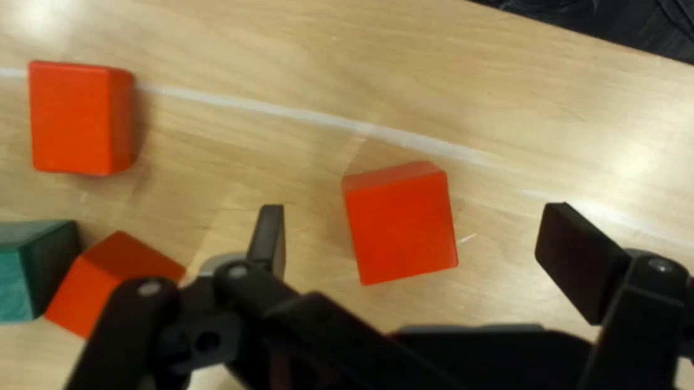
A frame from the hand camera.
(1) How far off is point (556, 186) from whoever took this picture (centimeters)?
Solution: around 20 cm
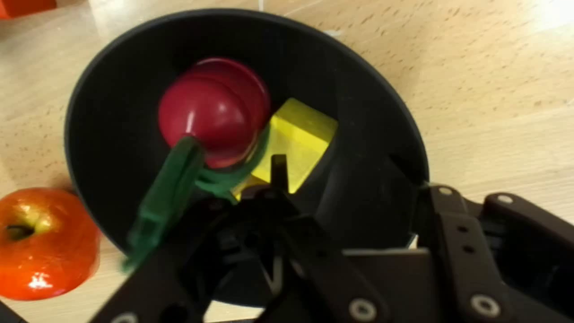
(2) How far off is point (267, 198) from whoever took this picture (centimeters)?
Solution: around 12 cm
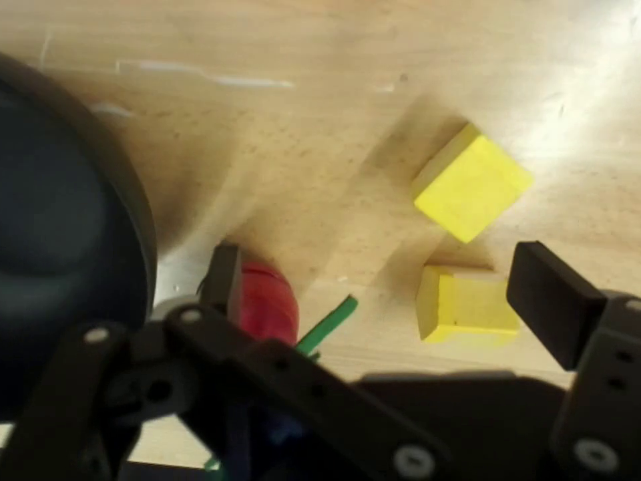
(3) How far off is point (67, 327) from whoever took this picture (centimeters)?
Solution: around 26 cm
